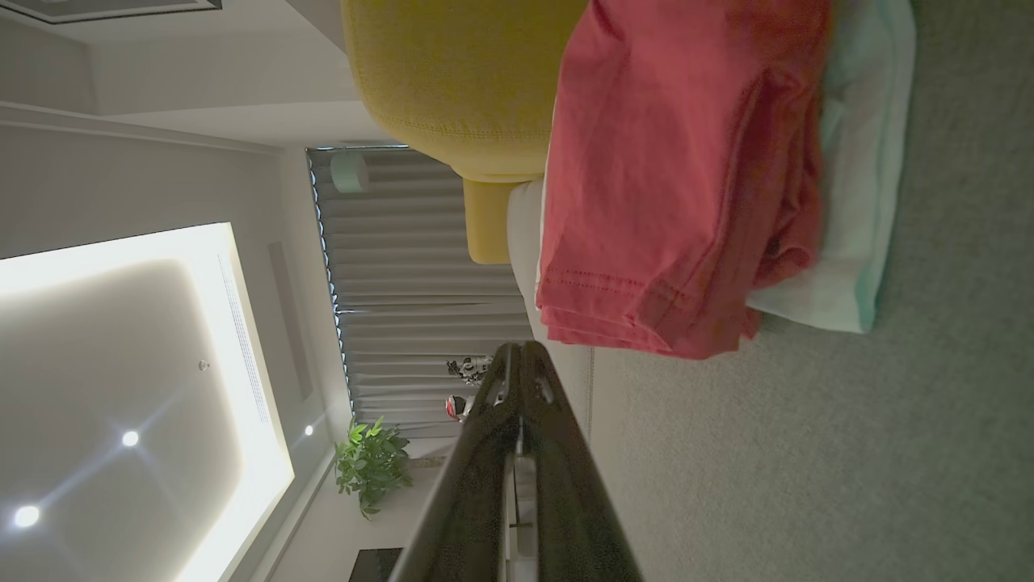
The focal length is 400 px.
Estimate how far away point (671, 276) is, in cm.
13.5
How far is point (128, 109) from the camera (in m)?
1.594
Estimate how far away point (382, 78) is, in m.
0.479
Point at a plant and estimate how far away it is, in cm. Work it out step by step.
Location: (371, 470)
Edges: (339, 488), (402, 437)
Span in the image = √((402 - 339)² + (488 - 437)²) = 81 px
Real span ≈ 68.6 cm
Distance from the camera = focal length · real span / span in the image = 400 · 68.6 / 81 = 338.8 cm
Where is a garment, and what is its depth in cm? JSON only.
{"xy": [680, 225], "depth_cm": 14.1}
